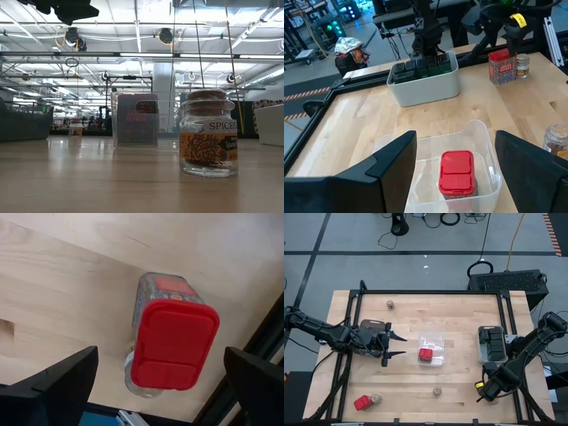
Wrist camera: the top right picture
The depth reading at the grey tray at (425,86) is 1.7 ft.
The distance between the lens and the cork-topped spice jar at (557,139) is 1.0 ft.
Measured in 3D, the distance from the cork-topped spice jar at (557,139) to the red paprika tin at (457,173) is 0.6 ft.
